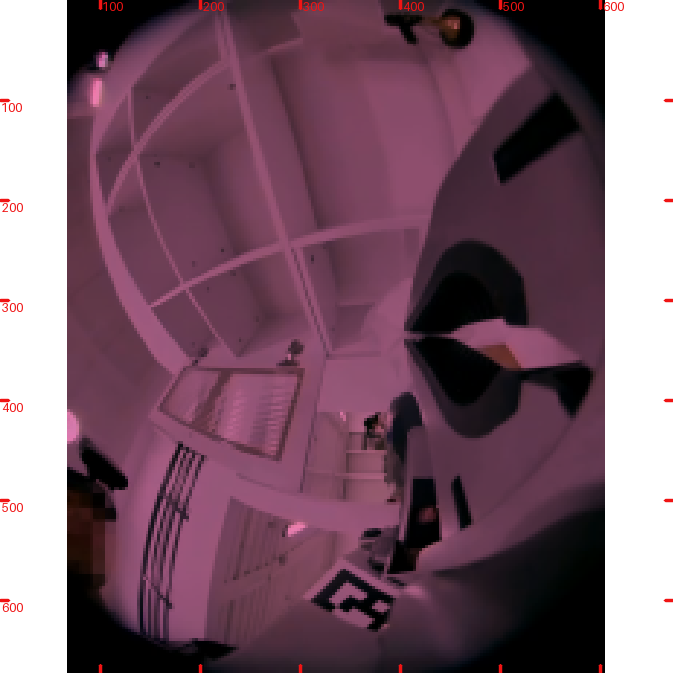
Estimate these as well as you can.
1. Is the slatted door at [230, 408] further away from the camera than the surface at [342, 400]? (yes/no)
no
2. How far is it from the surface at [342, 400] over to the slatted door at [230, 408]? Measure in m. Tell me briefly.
roughly 1.031 meters
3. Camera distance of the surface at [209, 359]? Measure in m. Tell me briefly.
0.527 meters, roughly.
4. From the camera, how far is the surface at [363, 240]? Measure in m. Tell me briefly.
Roughly 0.434 meters.
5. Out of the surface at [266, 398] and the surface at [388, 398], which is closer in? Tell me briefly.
The surface at [266, 398], I think.
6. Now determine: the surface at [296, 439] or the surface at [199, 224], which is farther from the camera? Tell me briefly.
It's the surface at [199, 224].
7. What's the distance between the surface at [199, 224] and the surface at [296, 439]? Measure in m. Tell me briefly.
Somewhere around 0.627 meters.
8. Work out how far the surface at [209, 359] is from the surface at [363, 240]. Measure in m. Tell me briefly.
Somewhere around 0.697 meters.
